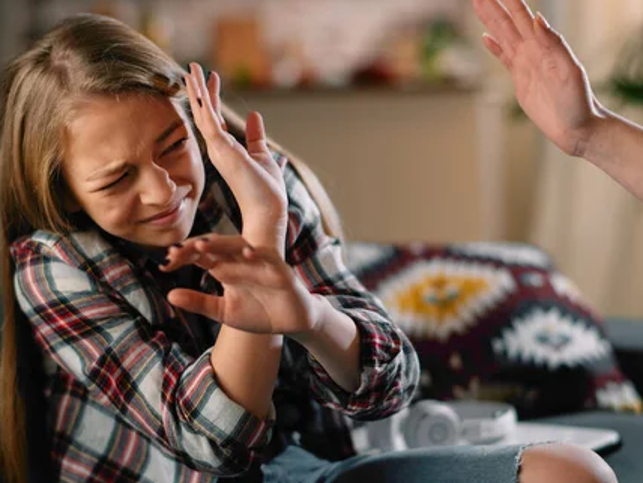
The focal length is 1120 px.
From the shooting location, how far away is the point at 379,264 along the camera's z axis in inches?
80.1

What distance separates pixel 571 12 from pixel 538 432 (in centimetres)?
264

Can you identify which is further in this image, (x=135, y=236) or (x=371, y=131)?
(x=371, y=131)

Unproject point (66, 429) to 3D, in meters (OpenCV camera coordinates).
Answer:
(-0.30, 0.22, 1.32)

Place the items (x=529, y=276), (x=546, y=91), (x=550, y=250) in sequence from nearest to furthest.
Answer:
(x=546, y=91) → (x=529, y=276) → (x=550, y=250)

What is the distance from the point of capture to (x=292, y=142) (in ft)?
13.6

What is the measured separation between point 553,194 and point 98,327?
3.01 m

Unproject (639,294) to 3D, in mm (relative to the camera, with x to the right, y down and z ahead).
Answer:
(1102, 182, 3871)

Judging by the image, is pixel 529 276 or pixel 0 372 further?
pixel 529 276

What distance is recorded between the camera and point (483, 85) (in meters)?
4.20

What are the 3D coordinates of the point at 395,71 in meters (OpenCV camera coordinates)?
(0.28, -0.64, 4.18)

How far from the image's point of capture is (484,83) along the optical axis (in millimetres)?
4246

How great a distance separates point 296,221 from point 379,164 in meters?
2.85

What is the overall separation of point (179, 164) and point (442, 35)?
3117 millimetres

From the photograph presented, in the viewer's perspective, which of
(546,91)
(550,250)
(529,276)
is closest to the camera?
(546,91)

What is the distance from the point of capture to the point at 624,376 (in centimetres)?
192

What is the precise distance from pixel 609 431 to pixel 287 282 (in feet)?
2.64

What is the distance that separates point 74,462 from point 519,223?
10.6 feet

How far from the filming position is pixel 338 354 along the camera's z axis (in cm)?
114

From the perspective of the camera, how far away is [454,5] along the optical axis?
14.1 feet

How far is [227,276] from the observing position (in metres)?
0.97

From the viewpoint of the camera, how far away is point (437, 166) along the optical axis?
4.09 meters

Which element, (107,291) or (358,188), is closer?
(107,291)
